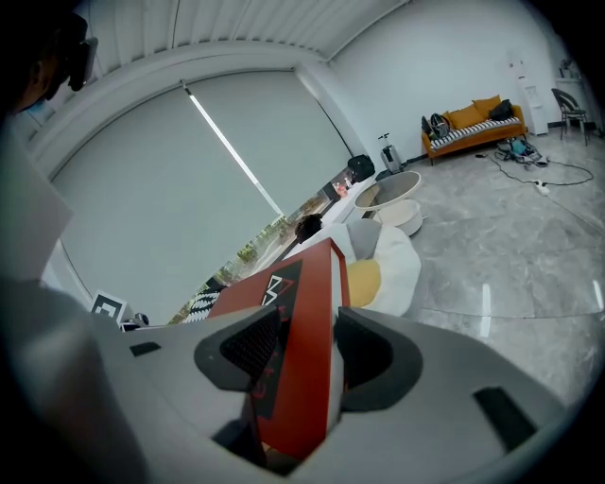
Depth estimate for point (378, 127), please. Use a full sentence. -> The distance between the lens and point (378, 127) is 85.5 inches.
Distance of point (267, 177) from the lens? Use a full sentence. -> The picture puts point (267, 177) at a depth of 49.4 inches.
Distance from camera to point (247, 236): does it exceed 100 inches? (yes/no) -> no
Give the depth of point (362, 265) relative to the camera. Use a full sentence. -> Point (362, 265) has a depth from the camera of 36.1 inches.
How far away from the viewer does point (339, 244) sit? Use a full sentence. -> Looking through the camera, point (339, 244) is about 41.0 inches away.
